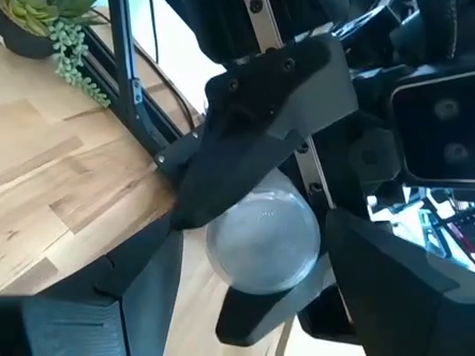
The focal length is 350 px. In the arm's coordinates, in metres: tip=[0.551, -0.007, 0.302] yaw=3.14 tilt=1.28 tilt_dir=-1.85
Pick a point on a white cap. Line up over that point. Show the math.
White cap: pixel (265, 237)
Where the gripper would land: (261, 221)
Gap right in the image ≈ 0.002 m
Gap up in the image ≈ -0.004 m
Image right, in the arm's axes = (cos(yaw), sin(yaw)) = (cos(3.14), sin(3.14)) = (-1.000, 0.002)
Image up, in the arm's axes = (-sin(yaw), cos(yaw)) = (-0.002, -1.000)
Move = gap right * image right + gap up * image up = 0.002 * (-1.000, 0.002) + (-0.004) * (-0.002, -1.000) = (-0.002, 0.004) m
Goal = tip + move = (0.551, -0.007) + (-0.002, 0.004) = (0.549, -0.003) m
Length of the move = sqrt((-0.002)^2 + 0.004^2) = 0.004 m
Lined up already (within 0.02 m)? 0.004 < 0.02, so yes
